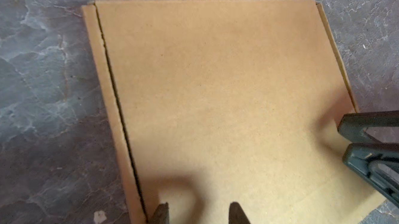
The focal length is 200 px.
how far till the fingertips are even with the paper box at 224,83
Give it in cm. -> The paper box at 224,83: 6.0 centimetres.
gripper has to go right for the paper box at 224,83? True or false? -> True
